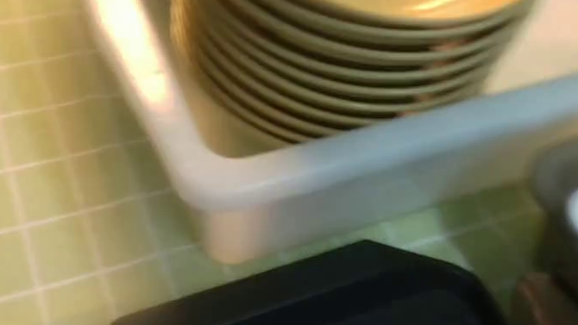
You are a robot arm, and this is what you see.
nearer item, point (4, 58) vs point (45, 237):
point (45, 237)
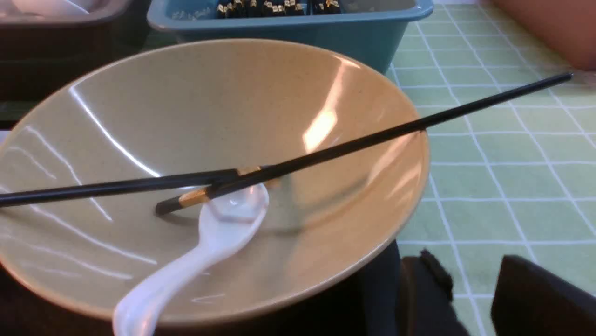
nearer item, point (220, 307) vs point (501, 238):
point (220, 307)
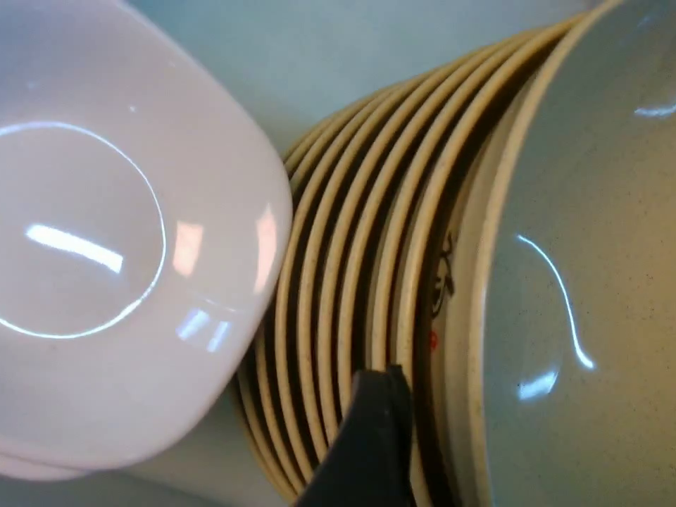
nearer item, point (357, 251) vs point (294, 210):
point (357, 251)
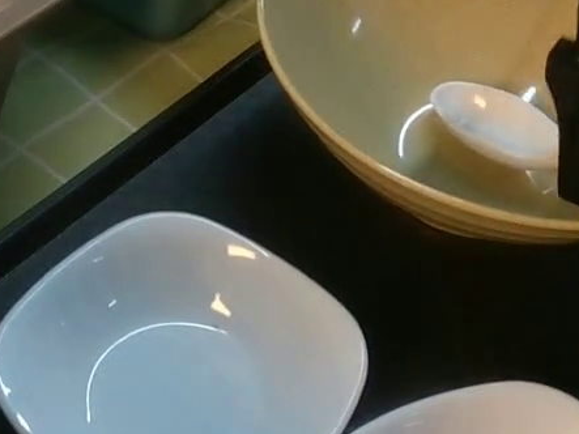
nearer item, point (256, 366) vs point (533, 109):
point (256, 366)
